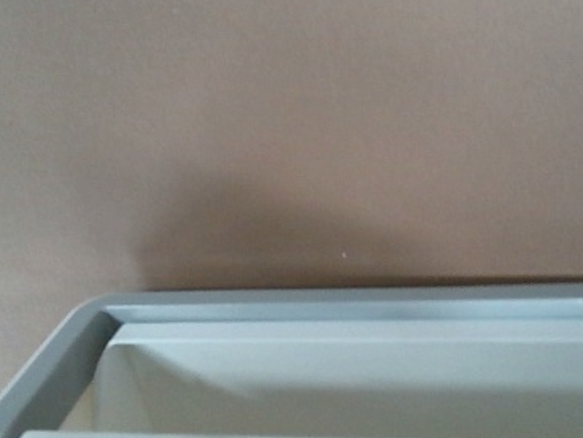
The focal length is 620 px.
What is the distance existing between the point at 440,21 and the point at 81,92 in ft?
0.410

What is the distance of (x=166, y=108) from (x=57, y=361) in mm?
96

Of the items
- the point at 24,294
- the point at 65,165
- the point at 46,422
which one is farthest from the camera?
the point at 24,294

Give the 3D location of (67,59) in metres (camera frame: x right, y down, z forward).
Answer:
(-0.077, -0.054, 0.220)

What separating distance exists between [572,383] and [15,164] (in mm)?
221

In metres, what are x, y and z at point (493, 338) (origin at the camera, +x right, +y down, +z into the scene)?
(0.068, 0.041, 0.203)

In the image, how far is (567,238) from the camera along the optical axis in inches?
8.15

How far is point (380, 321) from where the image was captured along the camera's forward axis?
0.714ft

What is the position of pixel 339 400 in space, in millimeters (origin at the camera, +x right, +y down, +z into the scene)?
(18, 69, 228)

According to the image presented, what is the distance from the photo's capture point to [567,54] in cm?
18.3

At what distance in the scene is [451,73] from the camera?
0.632ft

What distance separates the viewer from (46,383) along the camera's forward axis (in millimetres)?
205

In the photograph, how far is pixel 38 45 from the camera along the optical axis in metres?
0.220

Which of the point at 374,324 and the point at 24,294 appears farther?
the point at 24,294

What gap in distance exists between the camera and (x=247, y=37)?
0.202m

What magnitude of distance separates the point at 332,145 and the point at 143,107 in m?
0.068

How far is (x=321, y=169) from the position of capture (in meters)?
0.216

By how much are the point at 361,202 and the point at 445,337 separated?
0.182 ft

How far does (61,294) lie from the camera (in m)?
0.270

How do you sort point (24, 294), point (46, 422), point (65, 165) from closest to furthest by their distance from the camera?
point (46, 422) < point (65, 165) < point (24, 294)

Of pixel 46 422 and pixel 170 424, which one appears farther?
pixel 170 424

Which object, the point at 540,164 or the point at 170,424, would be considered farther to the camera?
the point at 170,424

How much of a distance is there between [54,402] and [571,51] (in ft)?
0.646
